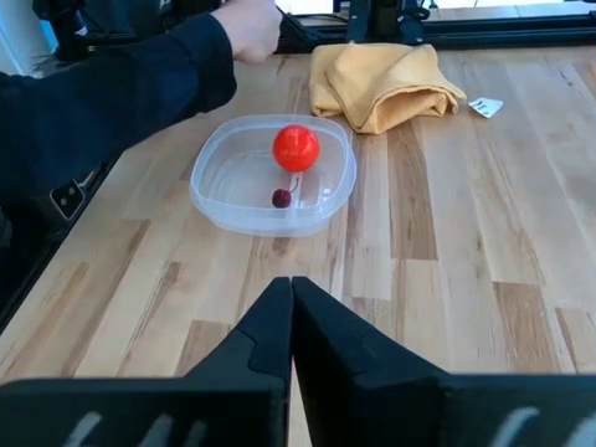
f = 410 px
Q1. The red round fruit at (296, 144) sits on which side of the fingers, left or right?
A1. right

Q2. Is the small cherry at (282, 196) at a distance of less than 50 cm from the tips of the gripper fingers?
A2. Yes.

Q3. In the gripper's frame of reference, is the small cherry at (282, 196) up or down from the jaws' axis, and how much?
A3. 7.4 cm down.

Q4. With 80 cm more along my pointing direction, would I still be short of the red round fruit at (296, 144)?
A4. No.

